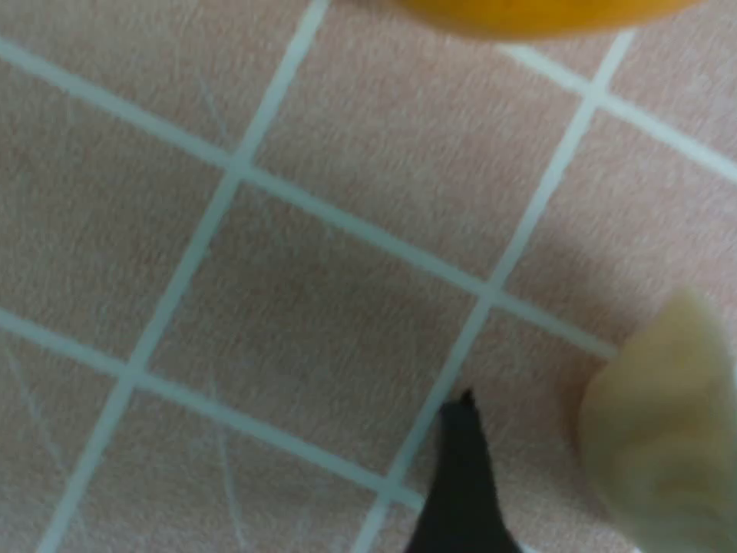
distance from camera to the spot at column 219, row 195, in centimetres?
=> 12.1cm
How far does the spot at column 618, row 40 lie from the point of view of this shot, in centimetres?
=> 13.1cm
Distance of the spot at column 219, row 361 from the lens, in centimetres?
=> 12.3cm
Looking at this photo, what's the depth of the spot at column 340, row 508, in centimetres?
=> 12.8cm
What's the length of the vector from the spot at column 219, row 361 to the spot at column 219, row 195, in centimetres?
=> 2.9cm
Measure the spot at column 618, row 40 to the spot at column 340, row 508, straight line. Give it in centimetres.
=> 10.0cm
How far do you reckon the spot at column 406, row 192 is from the spot at column 277, row 31, in centimetres?
=> 3.6cm
